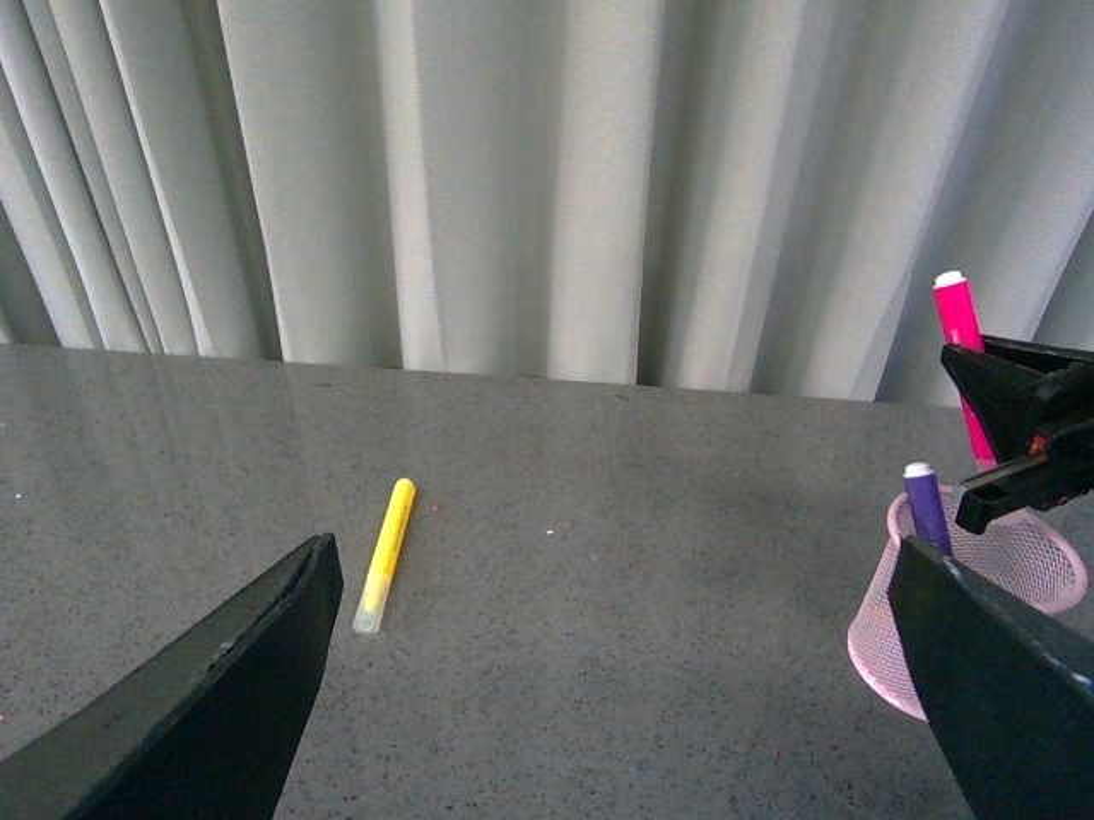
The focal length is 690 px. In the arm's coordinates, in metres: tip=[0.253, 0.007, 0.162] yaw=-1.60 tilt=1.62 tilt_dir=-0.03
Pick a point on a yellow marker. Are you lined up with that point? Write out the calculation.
Yellow marker: pixel (387, 552)
Spot straight below the gripper: below the picture
Error right in the picture ≈ -0.105 m
Error up in the picture ≈ 0.274 m
Picture right, in the arm's axes = (cos(yaw), sin(yaw)) = (cos(-1.60), sin(-1.60)) = (-0.029, -1.000)
Picture up, in the arm's axes = (-sin(yaw), cos(yaw)) = (1.000, -0.029)
Move = error right × picture right + error up × picture up = -0.105 × (-0.029, -1.000) + 0.274 × (1.000, -0.029) = (0.277, 0.097) m
Goal = tip + move = (0.253, 0.007) + (0.277, 0.097) = (0.530, 0.104) m
Length of the move = √(0.277² + 0.097²) = 0.293 m
Lined up (within 0.02 m)? 0.293 ≥ 0.02, so no
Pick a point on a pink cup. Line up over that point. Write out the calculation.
Pink cup: pixel (1028, 573)
Spot straight below the gripper: below the picture
Error right in the picture ≈ 0.249 m
Error up in the picture ≈ 0.197 m
Picture right, in the arm's axes = (cos(yaw), sin(yaw)) = (cos(-1.60), sin(-1.60)) = (-0.029, -1.000)
Picture up, in the arm's axes = (-sin(yaw), cos(yaw)) = (1.000, -0.029)
Move = error right × picture right + error up × picture up = 0.249 × (-0.029, -1.000) + 0.197 × (1.000, -0.029) = (0.190, -0.255) m
Goal = tip + move = (0.253, 0.007) + (0.190, -0.255) = (0.443, -0.248) m
Length of the move = √(0.190² + (-0.255)²) = 0.318 m
Lined up before the move (within 0.02 m)? 0.318 ≥ 0.02, so no
